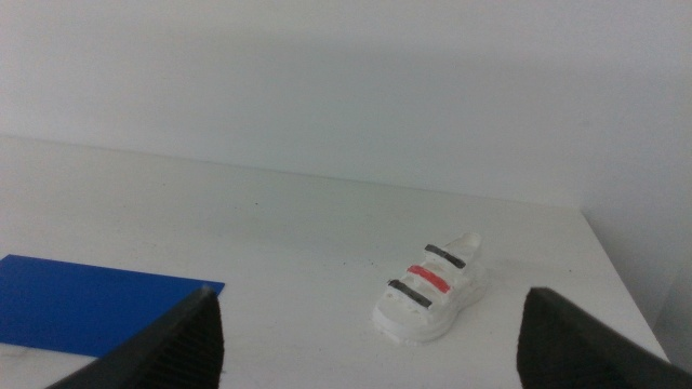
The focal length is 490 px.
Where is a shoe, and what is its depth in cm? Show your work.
Pixel: (429, 292)
Endpoints: (412, 265), (458, 313)
Span in the image = √((458 − 412)² + (313 − 265)²) = 66 px
Real span ≈ 5.4 cm
Depth = focal length × real span ÷ span in the image = 490 × 5.4 ÷ 66 = 40.1 cm
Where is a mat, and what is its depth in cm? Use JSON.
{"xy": [97, 305], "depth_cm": 39.2}
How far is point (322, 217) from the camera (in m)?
0.560
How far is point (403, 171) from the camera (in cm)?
65.5
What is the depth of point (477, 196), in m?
0.652
